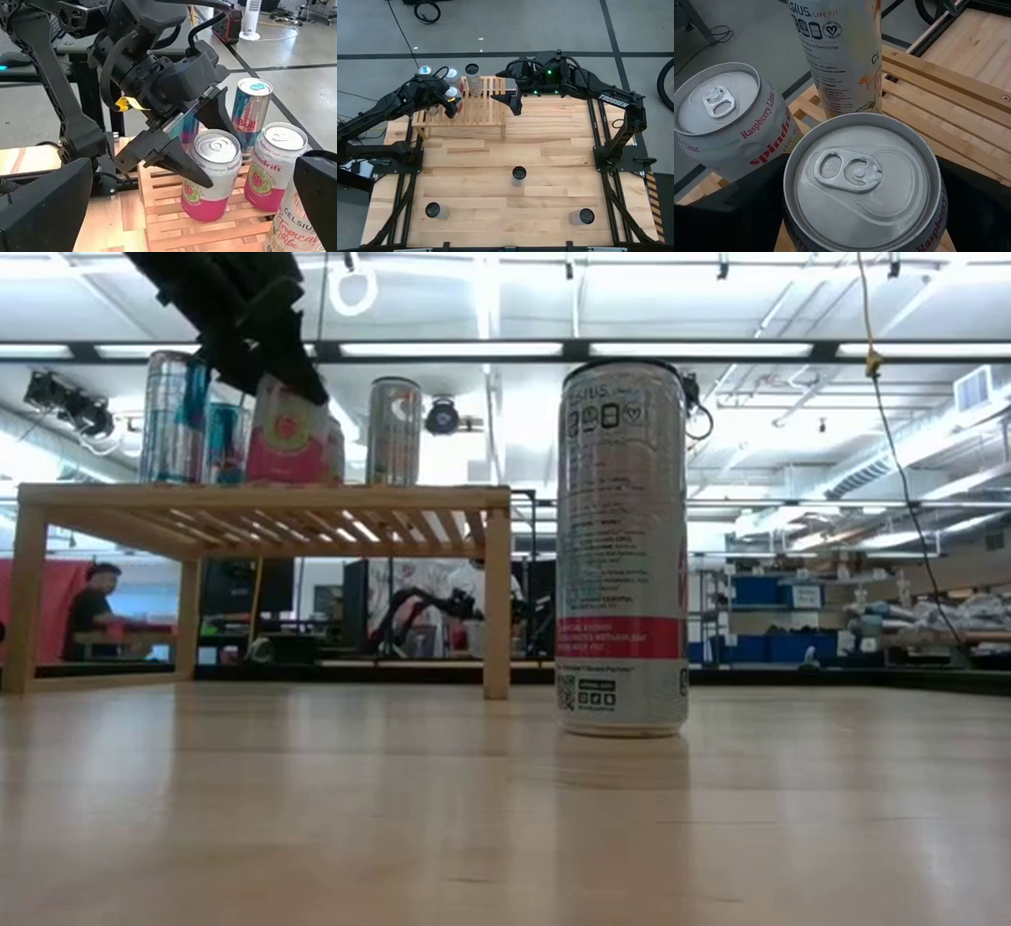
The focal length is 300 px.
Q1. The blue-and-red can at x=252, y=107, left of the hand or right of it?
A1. I'm going with right.

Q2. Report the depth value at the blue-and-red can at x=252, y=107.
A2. Roughly 44.1 cm.

